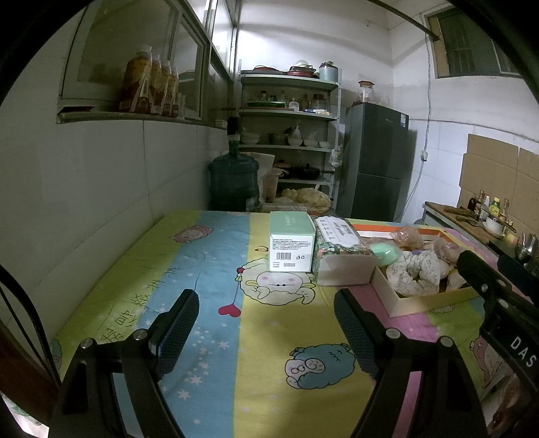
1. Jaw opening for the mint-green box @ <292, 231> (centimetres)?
6.3 cm.
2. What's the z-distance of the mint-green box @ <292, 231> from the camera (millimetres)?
289 mm.
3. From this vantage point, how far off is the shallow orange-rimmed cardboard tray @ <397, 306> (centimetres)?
20.9 cm.
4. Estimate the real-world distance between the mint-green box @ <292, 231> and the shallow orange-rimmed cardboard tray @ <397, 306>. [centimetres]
17.6 cm.
